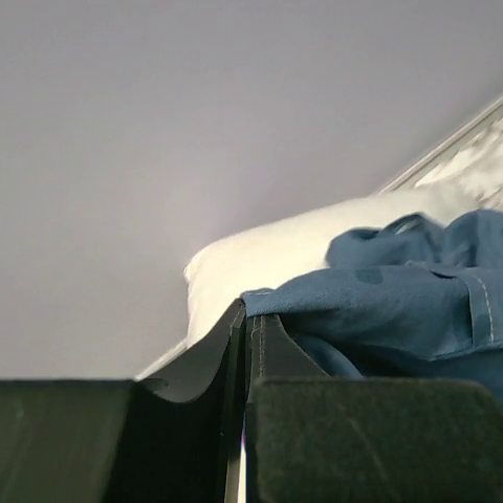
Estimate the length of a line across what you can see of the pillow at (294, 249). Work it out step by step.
Physical span ≈ 33.5 cm
Endpoints: (188, 300), (435, 183)
Apparent span = √((435 − 188)² + (300 − 183)²) = 273 px
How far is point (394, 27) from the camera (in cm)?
53.5
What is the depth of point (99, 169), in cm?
48.2
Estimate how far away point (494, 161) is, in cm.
62.8
